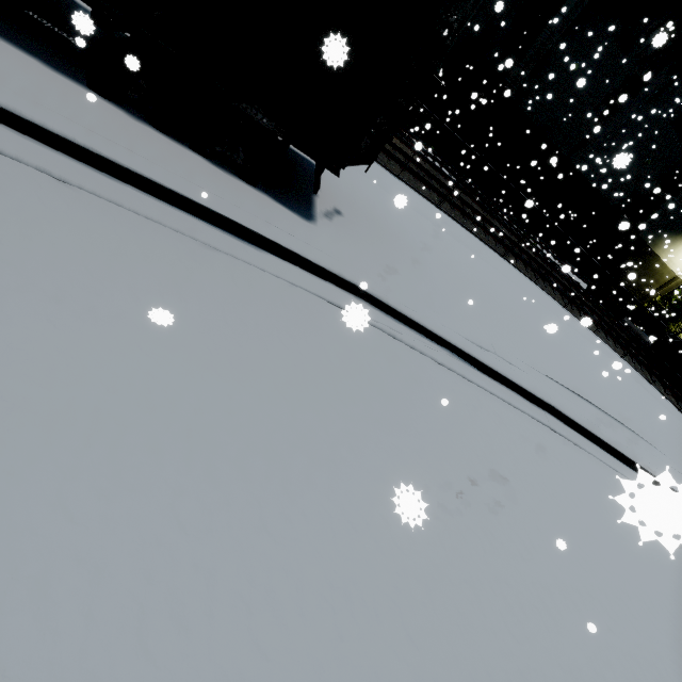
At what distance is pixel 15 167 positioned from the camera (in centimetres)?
325

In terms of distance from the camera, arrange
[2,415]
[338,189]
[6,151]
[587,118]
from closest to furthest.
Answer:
1. [2,415]
2. [6,151]
3. [338,189]
4. [587,118]

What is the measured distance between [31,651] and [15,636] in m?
0.10

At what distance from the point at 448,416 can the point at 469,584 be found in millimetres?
2070

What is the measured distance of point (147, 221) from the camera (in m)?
3.83

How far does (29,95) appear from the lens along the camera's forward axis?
3.59 meters

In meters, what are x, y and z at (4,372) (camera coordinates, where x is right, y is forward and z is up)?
(-2.20, 2.23, -0.21)

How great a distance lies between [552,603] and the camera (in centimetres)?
378

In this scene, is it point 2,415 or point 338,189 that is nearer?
point 2,415

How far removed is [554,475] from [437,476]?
2932 mm

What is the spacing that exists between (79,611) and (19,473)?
832mm

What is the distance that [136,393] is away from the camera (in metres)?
2.62

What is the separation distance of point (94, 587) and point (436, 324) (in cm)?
523

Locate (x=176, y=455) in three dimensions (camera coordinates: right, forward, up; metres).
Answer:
(-1.21, 2.51, -0.84)

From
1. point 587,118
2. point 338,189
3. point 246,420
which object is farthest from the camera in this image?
point 587,118

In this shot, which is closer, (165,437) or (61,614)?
(61,614)

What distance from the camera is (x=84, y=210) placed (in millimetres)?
3420

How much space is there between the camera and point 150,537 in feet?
7.01

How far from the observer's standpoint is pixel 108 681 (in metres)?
1.70

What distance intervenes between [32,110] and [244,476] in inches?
165

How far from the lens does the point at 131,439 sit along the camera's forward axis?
7.89 feet

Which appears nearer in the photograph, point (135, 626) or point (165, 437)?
point (135, 626)

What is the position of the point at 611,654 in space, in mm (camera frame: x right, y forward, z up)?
(3017, 3809, -3505)
